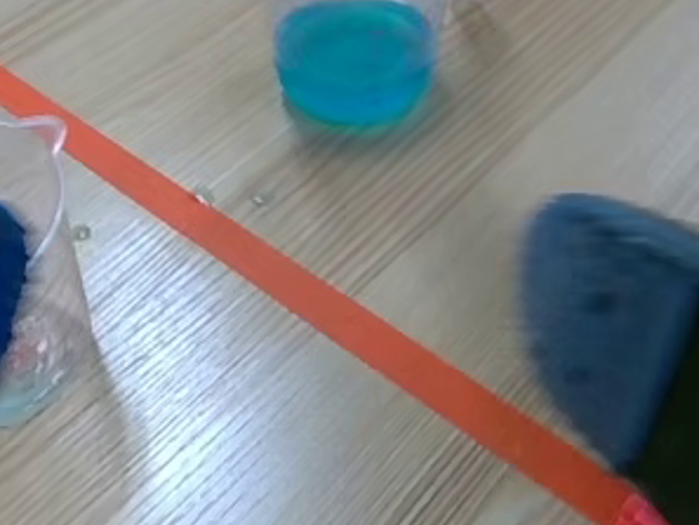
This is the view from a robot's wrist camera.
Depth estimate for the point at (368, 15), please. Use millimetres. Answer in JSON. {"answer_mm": 398}
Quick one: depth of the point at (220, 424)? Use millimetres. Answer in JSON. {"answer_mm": 345}
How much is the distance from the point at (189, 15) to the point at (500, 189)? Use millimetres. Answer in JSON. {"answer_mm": 206}
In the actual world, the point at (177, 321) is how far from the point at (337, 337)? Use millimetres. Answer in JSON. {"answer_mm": 65}
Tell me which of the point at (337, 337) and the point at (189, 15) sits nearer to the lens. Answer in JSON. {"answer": "point at (337, 337)"}
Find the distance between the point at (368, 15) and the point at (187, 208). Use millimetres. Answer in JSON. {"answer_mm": 115}
